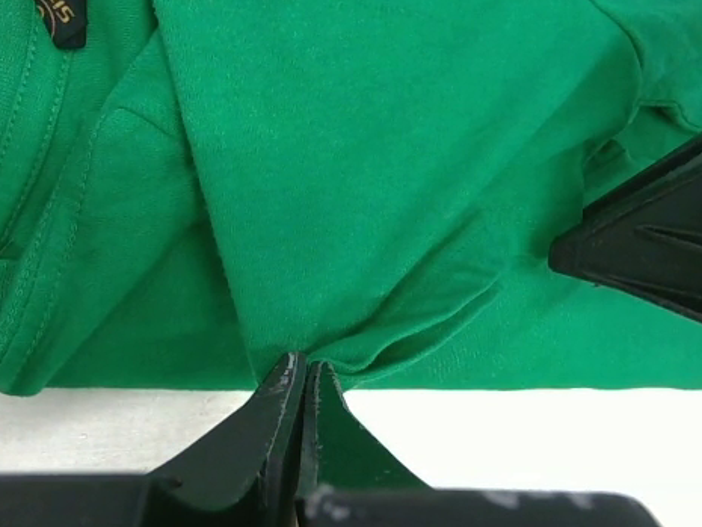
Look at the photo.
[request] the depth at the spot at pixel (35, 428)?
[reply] 165 mm
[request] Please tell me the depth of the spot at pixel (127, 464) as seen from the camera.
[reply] 182 mm
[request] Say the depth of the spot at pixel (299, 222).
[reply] 183 mm
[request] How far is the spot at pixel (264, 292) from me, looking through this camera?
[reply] 177 mm
